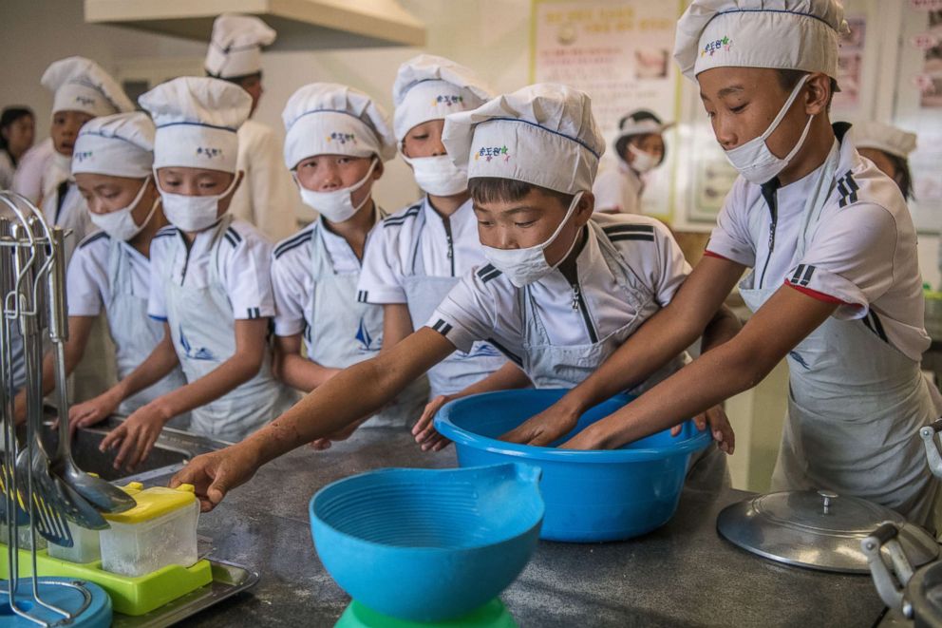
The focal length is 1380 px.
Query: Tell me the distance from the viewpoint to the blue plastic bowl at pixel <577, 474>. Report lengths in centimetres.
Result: Roughly 180.2 cm.
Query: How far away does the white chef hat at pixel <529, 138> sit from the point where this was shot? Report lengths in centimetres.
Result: Roughly 203.2 cm.
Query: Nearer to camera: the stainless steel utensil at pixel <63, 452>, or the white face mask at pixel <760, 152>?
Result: The stainless steel utensil.
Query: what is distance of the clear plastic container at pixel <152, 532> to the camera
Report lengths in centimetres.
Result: Roughly 163.6 cm.
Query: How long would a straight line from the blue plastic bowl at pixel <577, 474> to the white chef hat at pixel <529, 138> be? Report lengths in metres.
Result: Roughly 0.525 m.
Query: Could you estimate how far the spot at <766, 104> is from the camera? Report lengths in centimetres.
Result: Roughly 194.8 cm.
